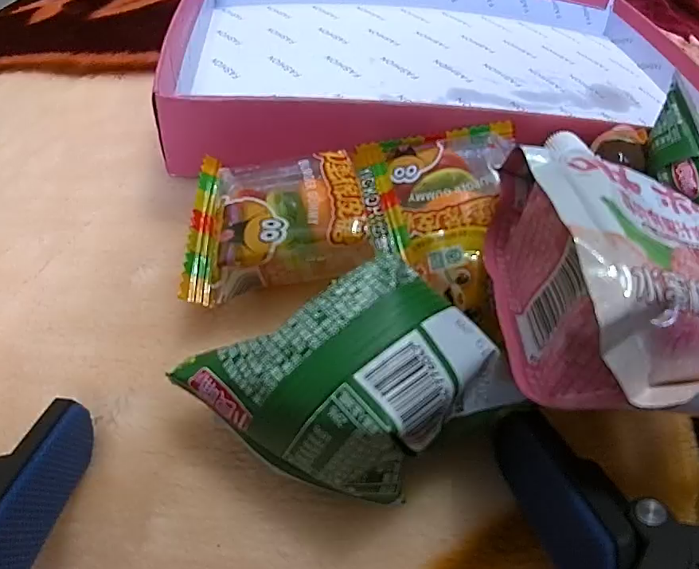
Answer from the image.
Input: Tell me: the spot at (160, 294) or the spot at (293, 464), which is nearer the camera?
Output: the spot at (293, 464)
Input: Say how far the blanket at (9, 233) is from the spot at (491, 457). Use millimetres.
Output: 164mm
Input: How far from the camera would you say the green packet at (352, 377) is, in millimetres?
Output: 81mm
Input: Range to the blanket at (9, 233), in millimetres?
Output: 137mm
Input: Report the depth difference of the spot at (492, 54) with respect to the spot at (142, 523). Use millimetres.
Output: 142mm
